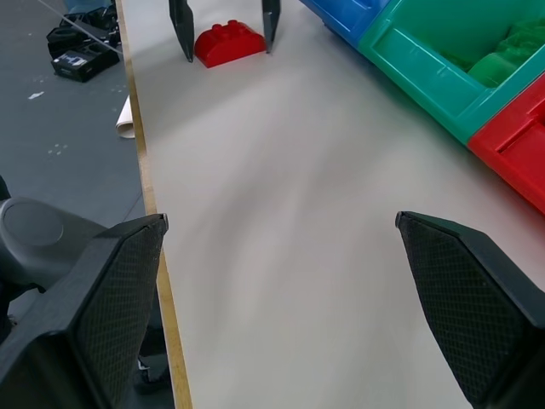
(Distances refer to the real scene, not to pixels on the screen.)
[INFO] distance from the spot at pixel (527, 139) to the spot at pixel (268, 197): 6 inches.
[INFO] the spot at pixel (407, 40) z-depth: 9 inches.
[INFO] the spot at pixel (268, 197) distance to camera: 8 inches.
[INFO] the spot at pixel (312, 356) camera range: 6 inches.
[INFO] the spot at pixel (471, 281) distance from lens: 3 inches.
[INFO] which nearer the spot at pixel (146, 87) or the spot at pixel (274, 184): The spot at pixel (274, 184).
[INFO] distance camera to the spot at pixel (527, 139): 7 inches.
